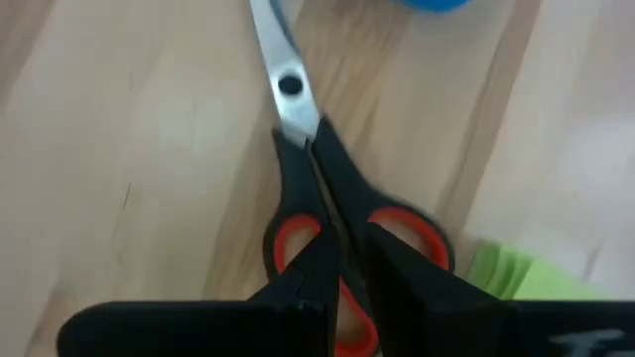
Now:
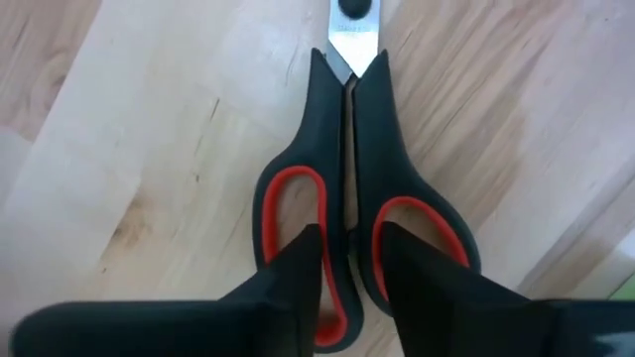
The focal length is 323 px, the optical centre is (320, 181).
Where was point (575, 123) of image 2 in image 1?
[409, 152]
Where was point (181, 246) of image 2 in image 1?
hidden
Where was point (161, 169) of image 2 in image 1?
[80, 259]
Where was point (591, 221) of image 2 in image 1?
[440, 218]
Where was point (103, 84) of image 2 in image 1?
[6, 192]
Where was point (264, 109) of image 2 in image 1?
[173, 186]
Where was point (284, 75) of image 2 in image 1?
[186, 156]
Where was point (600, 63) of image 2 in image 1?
[412, 111]
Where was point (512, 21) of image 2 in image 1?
[349, 91]
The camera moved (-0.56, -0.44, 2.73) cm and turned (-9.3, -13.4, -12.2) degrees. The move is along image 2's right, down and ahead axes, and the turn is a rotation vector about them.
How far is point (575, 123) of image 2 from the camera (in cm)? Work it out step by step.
Same point in image 1: (409, 152)
Lens distortion: small
With the camera's turn undone = (409, 152) rotated by (9.3, 13.4, 12.2) degrees = (512, 123)
Disparity in x = 512 − 575 = -63 px
Pixels from centre = 512 − 320 = 192 px
Depth = (focal length × move right − pixels from centre × move ahead) ÷ disparity = (323 × (-0.56) − 192 × 2.73) ÷ (-63) = (-180.88 − 524.16) ÷ (-63) = -705.04 ÷ (-63) = 11.2 cm
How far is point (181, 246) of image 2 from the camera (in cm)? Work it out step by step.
Same point in image 1: hidden, so can't triangulate
Estimated depth ≈ 12.6 cm
